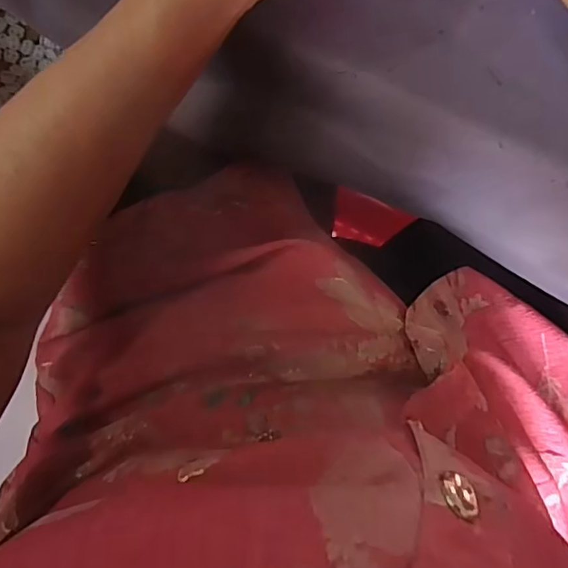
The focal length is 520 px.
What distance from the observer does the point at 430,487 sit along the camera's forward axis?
0.597ft

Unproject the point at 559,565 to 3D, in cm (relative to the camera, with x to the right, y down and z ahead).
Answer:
(7.9, 7.8, 17.6)

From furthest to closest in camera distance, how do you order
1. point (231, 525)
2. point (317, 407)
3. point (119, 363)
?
point (119, 363) → point (317, 407) → point (231, 525)

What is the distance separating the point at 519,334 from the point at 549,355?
2.4cm

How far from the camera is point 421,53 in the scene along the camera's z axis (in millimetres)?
256

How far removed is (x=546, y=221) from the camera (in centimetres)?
30.7

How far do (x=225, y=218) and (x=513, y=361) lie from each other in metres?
0.209

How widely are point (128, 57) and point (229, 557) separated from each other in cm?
17.4

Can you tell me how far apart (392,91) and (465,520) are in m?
0.189

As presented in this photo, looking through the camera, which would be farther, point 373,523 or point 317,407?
point 317,407

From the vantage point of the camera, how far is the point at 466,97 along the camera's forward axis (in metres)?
0.261

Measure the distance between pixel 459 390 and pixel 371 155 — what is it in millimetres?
134

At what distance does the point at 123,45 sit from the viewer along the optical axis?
0.195 m

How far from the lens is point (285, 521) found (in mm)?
162

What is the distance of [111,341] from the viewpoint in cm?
32.5

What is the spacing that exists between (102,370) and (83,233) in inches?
3.58

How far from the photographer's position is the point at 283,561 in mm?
155

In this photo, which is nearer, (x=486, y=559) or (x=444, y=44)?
(x=486, y=559)

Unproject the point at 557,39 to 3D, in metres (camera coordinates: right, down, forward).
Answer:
(0.140, -0.128, 0.258)

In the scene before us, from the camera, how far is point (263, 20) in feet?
0.812

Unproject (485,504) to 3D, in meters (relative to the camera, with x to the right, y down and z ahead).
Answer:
(0.063, 0.066, 0.187)

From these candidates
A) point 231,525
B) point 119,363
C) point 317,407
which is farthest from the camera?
point 119,363

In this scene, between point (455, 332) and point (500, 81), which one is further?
point (455, 332)
